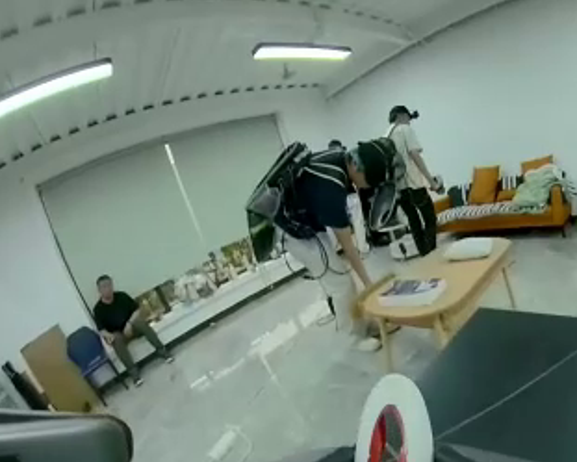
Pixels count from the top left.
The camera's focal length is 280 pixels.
How long would a straight line from the spot at pixel (403, 260) to the spot at pixel (351, 410) be? [m] Format: JSON

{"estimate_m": 2.31}

Depth reading at the spot at pixel (455, 121)? [m] Format: JSON

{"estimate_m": 3.28}

How far is the spot at pixel (566, 86) away from the spot at pixel (455, 121)? [m] Format: JSON

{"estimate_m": 1.45}

How far apart, point to point, are the spot at pixel (457, 282) and the spot at pixel (258, 303)? [m] Format: JSON

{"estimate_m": 3.12}

Tell me the distance from the viewpoint to the spot at pixel (403, 260). [m] Format: JSON

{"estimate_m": 3.12}

